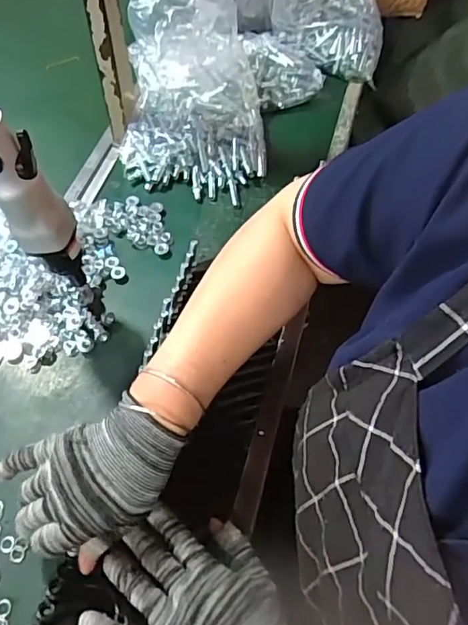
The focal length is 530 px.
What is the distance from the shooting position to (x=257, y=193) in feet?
2.207

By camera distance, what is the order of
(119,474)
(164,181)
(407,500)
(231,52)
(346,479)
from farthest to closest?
(231,52) > (164,181) > (119,474) > (346,479) > (407,500)

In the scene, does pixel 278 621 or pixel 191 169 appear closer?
pixel 278 621

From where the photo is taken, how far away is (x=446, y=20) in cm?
115.4

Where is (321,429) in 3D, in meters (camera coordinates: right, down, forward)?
(0.051, 0.069, 0.331)

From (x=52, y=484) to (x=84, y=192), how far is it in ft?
1.252

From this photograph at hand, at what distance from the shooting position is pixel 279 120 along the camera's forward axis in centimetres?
75.4

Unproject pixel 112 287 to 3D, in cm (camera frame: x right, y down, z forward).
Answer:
(-13.7, -2.9, 58.5)

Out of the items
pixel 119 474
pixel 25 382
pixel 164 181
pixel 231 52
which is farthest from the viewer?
pixel 231 52

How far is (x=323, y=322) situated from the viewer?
603 mm

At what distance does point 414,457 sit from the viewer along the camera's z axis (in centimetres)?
26.2

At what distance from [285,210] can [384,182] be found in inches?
4.30

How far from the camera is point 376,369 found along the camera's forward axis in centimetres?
30.1

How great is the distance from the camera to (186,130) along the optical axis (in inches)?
25.68

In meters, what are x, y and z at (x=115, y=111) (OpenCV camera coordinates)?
(-0.153, -0.258, 0.656)

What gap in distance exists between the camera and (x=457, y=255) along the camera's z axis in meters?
0.283

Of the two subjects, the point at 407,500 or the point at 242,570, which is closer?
the point at 407,500

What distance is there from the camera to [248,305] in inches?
16.58

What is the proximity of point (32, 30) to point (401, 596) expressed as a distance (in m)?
0.920

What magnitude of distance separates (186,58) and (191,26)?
0.057 m

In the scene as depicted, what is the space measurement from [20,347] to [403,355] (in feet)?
1.312

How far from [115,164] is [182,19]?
204 mm

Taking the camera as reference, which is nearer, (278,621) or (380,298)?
(380,298)
